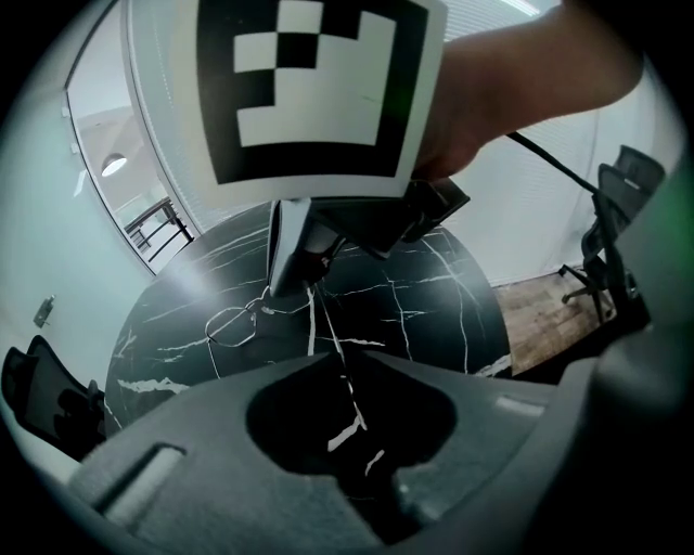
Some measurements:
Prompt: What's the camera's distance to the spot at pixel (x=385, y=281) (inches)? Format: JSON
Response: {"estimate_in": 7.6}

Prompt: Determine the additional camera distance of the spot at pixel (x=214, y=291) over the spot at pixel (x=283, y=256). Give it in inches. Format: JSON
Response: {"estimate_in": 4.8}

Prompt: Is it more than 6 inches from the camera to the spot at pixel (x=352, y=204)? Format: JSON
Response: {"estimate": false}

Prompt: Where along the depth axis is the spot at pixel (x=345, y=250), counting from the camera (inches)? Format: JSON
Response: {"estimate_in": 9.8}

